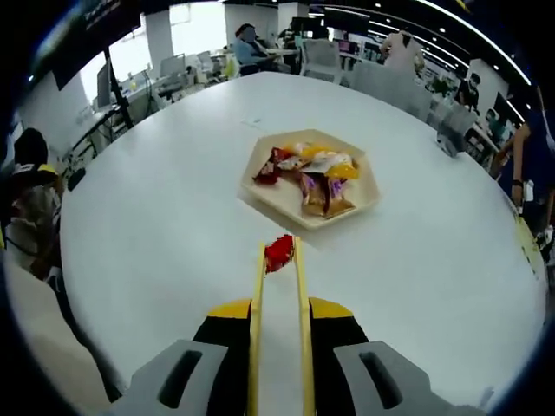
Prompt: Which object, the point at (278, 340) or the smooth round white table at pixel (156, 224), has more distance to the camera? Reply in plain English.
Response: The farther one is the smooth round white table at pixel (156, 224).

Prompt: Which object, the small red wrapped snack at pixel (279, 252) or the point at (212, 159), has more distance to the camera? Reply in plain English.
Response: The farther one is the point at (212, 159).

Prompt: Which object, the point at (384, 183) or the point at (202, 266), has more distance to the camera? Reply in plain English.
Response: The farther one is the point at (384, 183).

